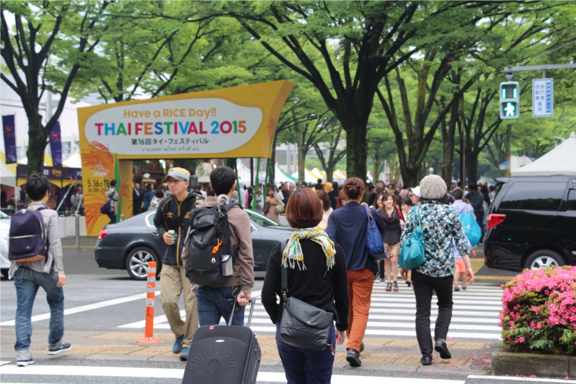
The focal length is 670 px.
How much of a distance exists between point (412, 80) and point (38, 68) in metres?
17.0

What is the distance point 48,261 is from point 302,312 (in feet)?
11.2

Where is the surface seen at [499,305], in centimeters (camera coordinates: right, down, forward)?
(318, 170, 1006)

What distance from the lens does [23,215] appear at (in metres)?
6.12

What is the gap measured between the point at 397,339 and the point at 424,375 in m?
1.65

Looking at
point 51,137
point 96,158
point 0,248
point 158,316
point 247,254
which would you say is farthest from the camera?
point 51,137

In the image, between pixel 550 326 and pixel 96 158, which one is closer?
pixel 550 326

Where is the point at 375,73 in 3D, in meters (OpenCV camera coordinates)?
(2.30, -3.10, 17.53)

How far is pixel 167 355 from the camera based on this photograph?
254 inches

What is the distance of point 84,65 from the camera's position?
2008 cm

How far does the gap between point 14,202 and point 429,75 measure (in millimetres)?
18432

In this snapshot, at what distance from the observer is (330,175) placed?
45.0m

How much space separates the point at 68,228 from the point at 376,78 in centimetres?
1245

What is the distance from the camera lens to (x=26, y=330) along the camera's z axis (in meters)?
6.19

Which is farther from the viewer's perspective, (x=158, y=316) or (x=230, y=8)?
(x=230, y=8)

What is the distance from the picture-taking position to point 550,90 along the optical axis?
62.5 ft

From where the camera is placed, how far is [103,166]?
70.2 feet

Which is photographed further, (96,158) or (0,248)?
(96,158)

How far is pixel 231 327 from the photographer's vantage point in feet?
12.8

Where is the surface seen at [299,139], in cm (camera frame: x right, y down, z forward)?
(68, -316, 4047)

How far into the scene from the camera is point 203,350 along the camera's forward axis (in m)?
3.84

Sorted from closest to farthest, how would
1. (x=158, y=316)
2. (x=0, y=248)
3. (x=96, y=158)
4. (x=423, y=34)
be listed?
(x=158, y=316) → (x=0, y=248) → (x=423, y=34) → (x=96, y=158)

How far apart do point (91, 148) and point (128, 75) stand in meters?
4.58
